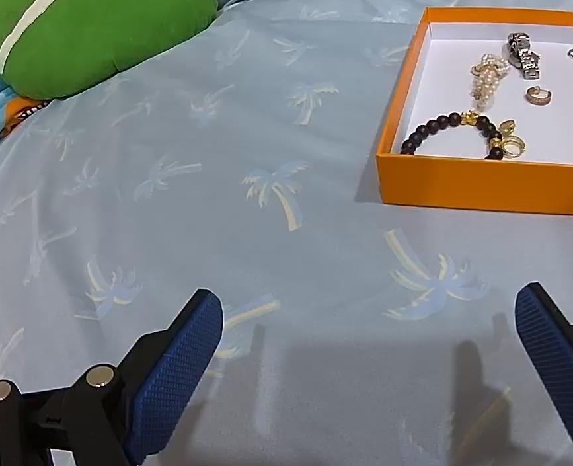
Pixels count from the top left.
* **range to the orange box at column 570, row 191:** 14.6 centimetres
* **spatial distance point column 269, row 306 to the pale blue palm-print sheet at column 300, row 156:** 10.2 centimetres
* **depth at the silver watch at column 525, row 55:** 23.8 centimetres
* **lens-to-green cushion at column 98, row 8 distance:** 42.1 centimetres
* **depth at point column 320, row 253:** 18.8 centimetres
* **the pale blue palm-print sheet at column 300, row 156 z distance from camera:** 24.0 centimetres
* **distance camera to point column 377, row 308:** 16.0 centimetres
